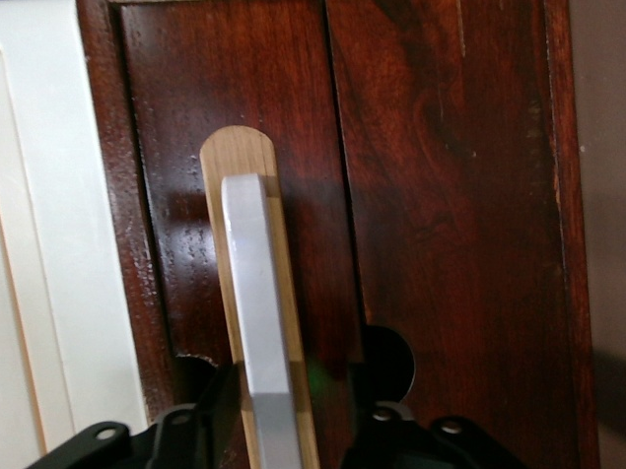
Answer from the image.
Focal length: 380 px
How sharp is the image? Slightly blurry and grainy
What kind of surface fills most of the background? Dark reddish-brown, glossy wood panels
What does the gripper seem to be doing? It seems to be holding or reaching for a long, pale object in front of it.
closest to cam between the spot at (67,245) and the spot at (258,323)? The spot at (258,323).
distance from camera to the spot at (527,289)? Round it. 17 centimetres.
